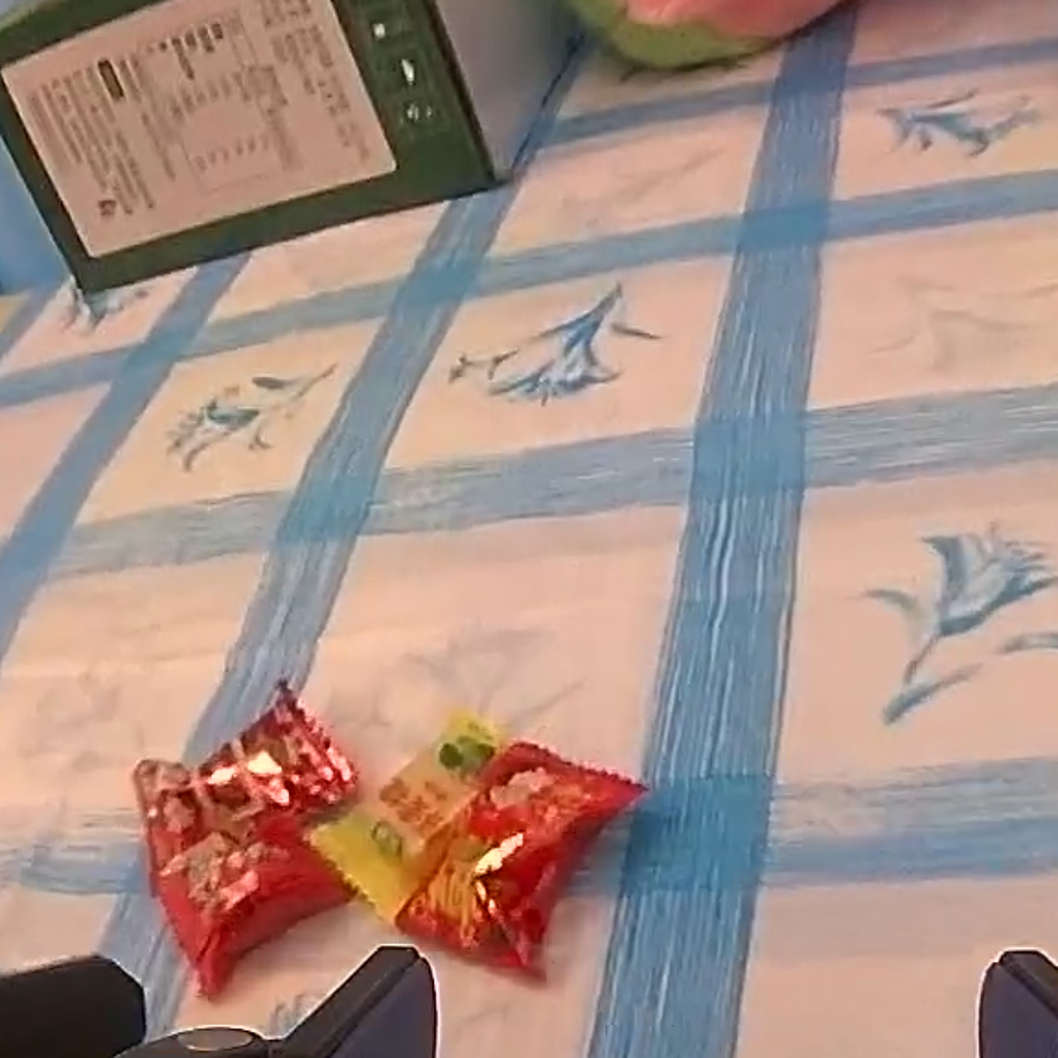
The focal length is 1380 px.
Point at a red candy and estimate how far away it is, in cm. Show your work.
Location: (488, 891)
Edges: (464, 952), (572, 762)
Size in the image = √((572 - 464)² + (952 - 762)²) = 219 px
Physical size ≈ 4.3 cm
Depth = focal length · physical size / size in the image = 1380 · 4.3 / 219 = 27.1 cm
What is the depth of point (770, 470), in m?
0.34
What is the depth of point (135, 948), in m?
0.29
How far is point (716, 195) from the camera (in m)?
0.44
